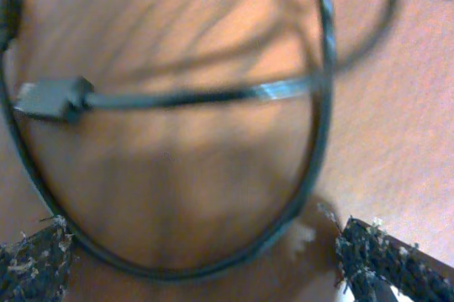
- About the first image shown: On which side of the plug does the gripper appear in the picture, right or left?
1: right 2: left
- 1
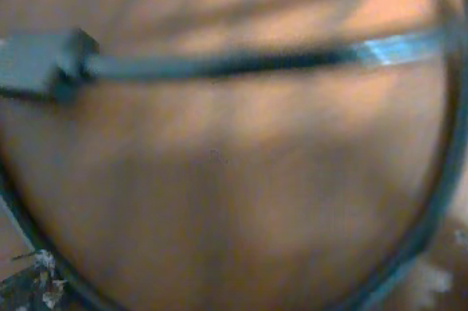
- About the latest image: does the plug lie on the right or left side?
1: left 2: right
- 1
